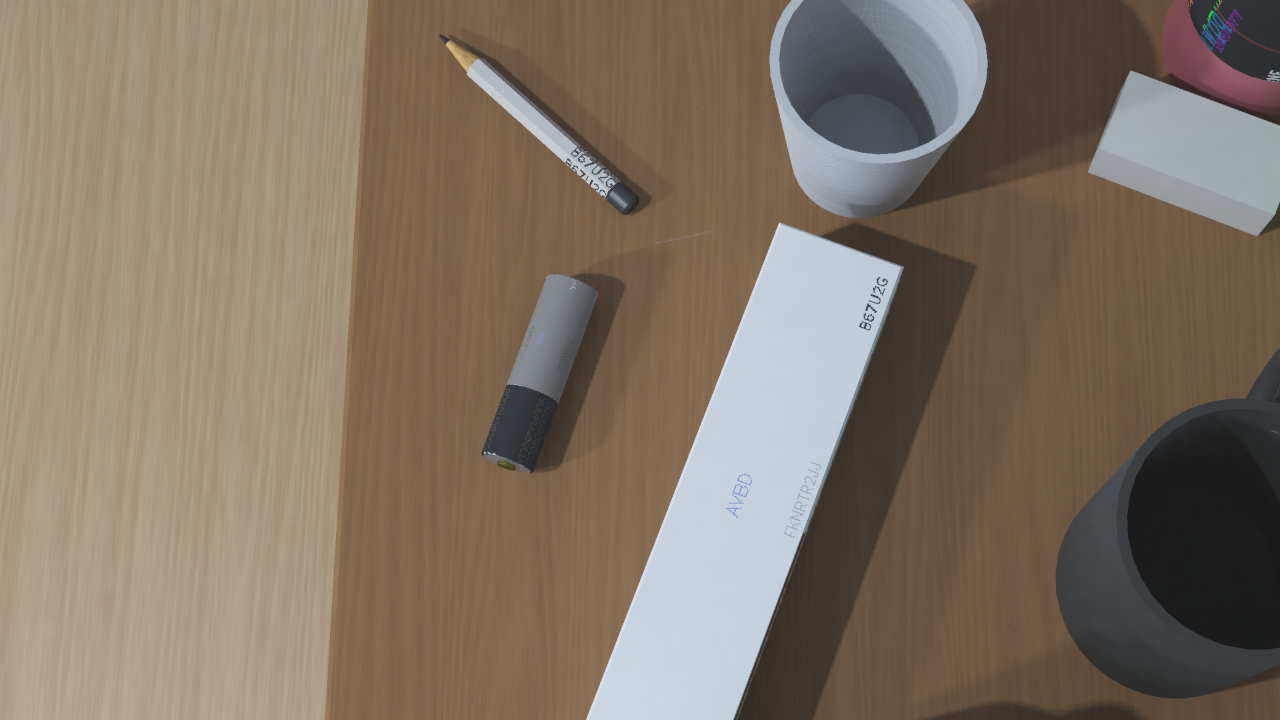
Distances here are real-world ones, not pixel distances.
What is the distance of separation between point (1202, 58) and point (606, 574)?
0.859 ft

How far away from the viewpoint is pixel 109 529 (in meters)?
1.557

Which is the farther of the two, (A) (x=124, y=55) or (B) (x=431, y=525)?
(A) (x=124, y=55)

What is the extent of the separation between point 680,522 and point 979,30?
0.586 feet

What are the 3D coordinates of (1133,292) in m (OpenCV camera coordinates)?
(0.167, -0.023, 0.718)

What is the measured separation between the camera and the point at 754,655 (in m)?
0.655

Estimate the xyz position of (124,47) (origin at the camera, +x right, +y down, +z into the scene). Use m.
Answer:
(-0.402, -0.244, 1.654)

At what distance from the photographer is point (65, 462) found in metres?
1.570

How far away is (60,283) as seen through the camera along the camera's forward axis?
5.269 feet

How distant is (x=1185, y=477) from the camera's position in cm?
69.3

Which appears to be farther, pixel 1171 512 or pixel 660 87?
pixel 660 87

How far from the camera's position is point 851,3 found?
0.679 metres

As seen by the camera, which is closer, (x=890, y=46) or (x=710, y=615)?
(x=710, y=615)

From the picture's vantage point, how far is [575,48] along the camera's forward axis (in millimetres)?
746

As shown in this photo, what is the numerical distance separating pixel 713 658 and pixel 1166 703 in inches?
5.93

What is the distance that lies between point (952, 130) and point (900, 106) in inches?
3.35

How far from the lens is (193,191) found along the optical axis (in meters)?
1.622
